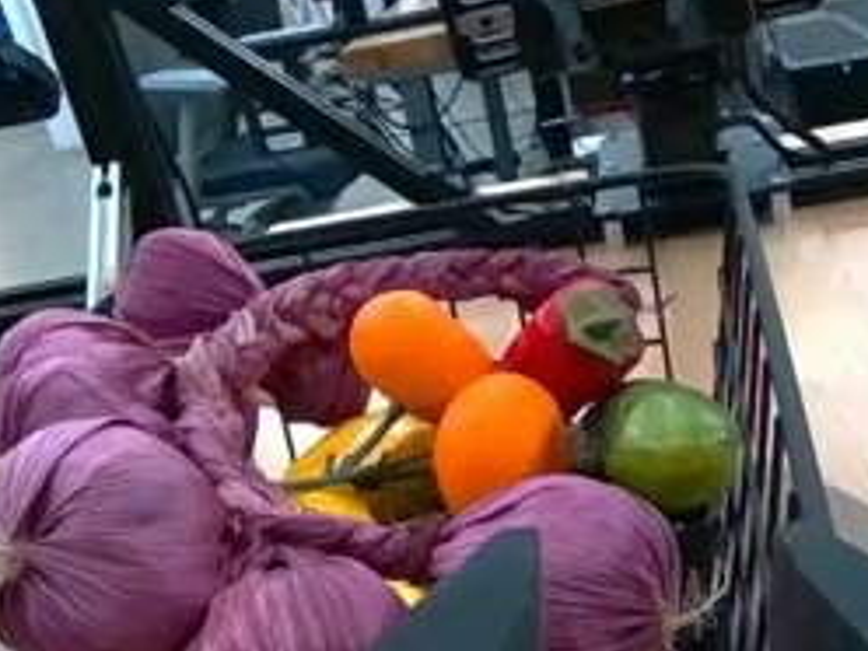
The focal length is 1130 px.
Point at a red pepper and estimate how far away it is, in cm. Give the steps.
Location: (582, 341)
Edges: (541, 384), (622, 303)
Apparent size = sqrt((622 - 541)**2 + (384 - 303)**2) = 115 px
Physical size ~ 3.4 cm
Depth = focal length * physical size / apparent size = 1130 * 3.4 / 115 = 33.4 cm
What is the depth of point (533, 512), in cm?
20.8
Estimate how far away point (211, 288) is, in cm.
38.3
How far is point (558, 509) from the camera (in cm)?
20.9
